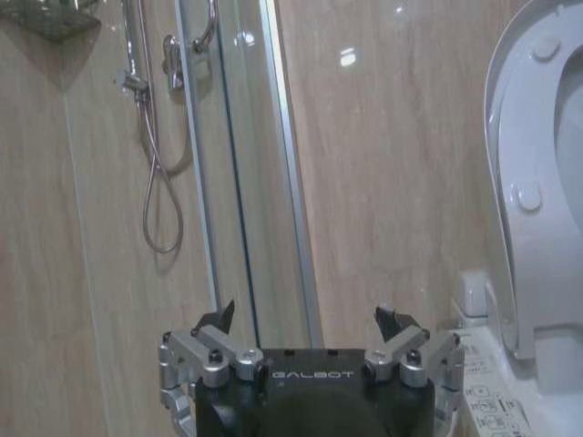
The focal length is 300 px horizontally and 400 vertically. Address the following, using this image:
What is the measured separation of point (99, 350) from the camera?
3.556 feet

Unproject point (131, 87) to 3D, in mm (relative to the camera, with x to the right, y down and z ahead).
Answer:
(-518, -316, 934)

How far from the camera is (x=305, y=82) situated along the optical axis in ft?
3.024

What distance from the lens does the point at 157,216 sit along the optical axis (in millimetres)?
1008

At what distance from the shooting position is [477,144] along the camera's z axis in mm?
789

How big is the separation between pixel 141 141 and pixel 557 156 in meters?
1.110

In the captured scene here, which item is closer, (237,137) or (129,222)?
(237,137)

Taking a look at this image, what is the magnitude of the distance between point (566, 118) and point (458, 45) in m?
0.360

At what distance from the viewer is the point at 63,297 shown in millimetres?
1011

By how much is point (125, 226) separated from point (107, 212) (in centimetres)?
8.8

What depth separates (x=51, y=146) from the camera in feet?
3.385

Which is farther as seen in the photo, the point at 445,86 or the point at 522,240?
the point at 445,86

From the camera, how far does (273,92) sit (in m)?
0.890

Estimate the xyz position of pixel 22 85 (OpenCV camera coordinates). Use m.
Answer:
(-0.901, -0.336, 0.976)

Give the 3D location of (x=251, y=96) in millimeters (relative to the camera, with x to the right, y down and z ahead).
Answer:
(-104, -224, 708)

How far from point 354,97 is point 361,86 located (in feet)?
0.103

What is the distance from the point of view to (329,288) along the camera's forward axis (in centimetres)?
86.3

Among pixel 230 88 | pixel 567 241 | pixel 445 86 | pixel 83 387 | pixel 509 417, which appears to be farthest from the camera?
pixel 83 387

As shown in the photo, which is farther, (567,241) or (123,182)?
(123,182)

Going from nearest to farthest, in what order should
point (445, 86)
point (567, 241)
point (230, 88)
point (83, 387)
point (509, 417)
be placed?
point (509, 417) < point (567, 241) < point (230, 88) < point (445, 86) < point (83, 387)

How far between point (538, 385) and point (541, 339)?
52 mm

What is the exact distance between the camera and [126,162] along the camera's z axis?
1.036m

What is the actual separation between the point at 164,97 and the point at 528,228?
1002 millimetres
